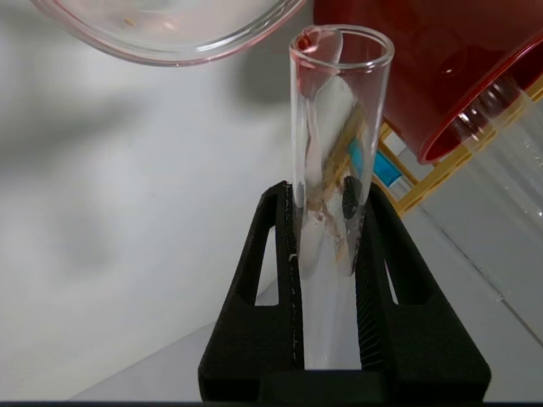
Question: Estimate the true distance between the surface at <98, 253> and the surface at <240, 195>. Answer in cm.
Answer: 11.6

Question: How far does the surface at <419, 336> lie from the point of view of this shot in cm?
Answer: 10.8

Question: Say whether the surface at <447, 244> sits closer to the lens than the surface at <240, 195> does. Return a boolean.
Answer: false

